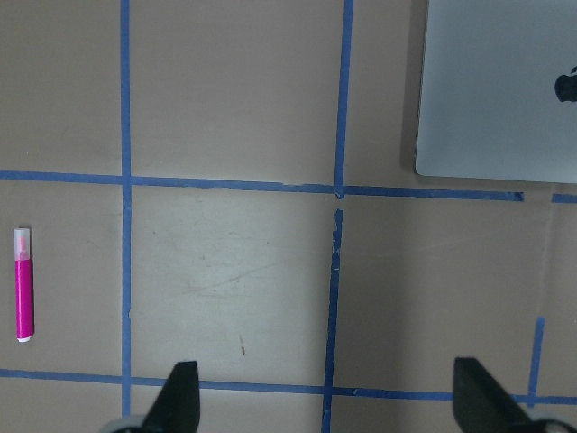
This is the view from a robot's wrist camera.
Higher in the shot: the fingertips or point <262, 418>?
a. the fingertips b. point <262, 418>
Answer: a. the fingertips
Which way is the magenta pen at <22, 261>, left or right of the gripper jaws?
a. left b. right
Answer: a. left
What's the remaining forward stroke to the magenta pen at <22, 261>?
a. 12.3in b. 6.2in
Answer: a. 12.3in
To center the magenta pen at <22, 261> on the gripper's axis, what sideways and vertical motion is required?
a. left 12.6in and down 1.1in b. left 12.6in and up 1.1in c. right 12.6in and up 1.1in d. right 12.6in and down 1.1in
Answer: a. left 12.6in and down 1.1in
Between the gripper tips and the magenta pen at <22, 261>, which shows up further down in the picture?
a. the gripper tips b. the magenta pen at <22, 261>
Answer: a. the gripper tips
